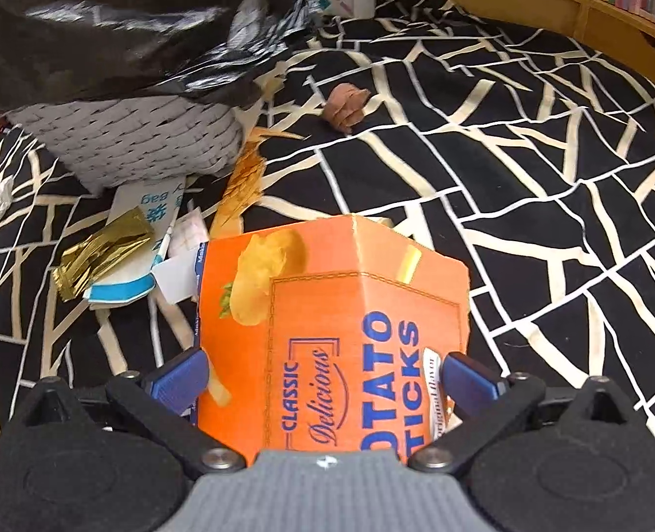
**In three-dimensional space, how far apart are the spot at pixel column 411, row 38 and the spot at pixel column 115, row 502?**
41.7 cm

**Next, the distance between the spot at pixel column 130, row 497 and the spot at pixel column 140, row 8.**
17.1 cm

**Next, the distance between the spot at pixel column 621, row 228 and the spot at pixel column 557, row 259.**
7.3 cm

**What's the camera's distance to the spot at pixel column 621, row 228?**
19.6 cm

